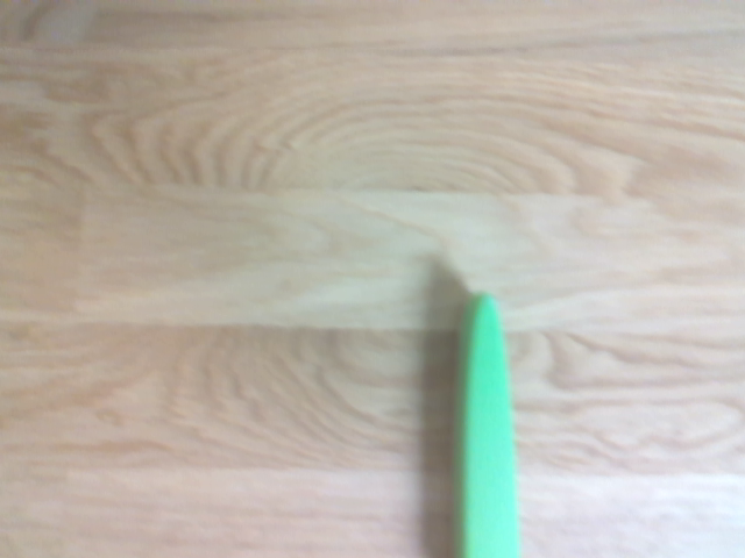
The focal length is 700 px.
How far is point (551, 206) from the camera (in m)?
0.25
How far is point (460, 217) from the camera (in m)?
0.25
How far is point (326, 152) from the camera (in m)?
0.25
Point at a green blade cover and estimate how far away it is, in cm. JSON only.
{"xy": [490, 523], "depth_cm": 22.4}
